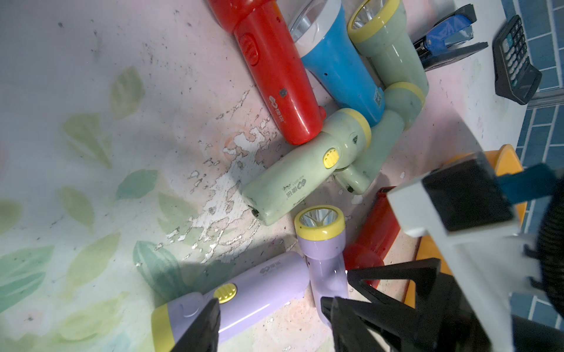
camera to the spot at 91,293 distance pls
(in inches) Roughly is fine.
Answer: 5 in
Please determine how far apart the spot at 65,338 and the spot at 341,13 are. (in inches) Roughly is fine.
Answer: 11 in
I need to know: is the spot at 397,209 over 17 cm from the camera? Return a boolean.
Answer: false
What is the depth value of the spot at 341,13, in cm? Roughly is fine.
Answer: 14 cm
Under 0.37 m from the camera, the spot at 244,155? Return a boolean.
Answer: true
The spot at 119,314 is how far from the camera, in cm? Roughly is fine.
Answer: 13 cm
